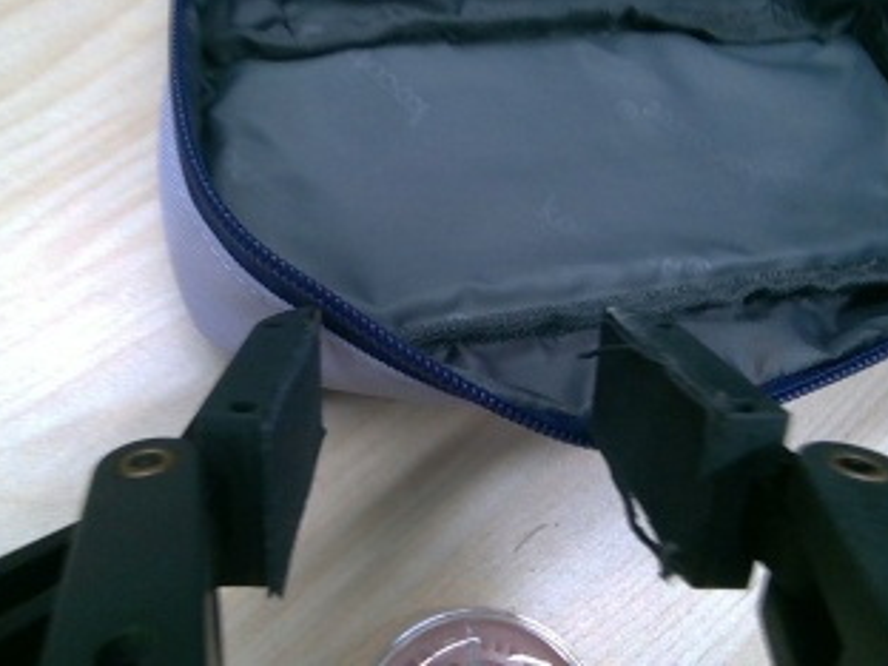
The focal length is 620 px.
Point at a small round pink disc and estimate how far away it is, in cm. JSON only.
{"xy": [468, 636], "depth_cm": 12.1}
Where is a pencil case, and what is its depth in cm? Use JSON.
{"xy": [476, 160], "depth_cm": 16.8}
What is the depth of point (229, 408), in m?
0.071
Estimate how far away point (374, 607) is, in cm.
12.7
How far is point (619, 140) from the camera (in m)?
0.176
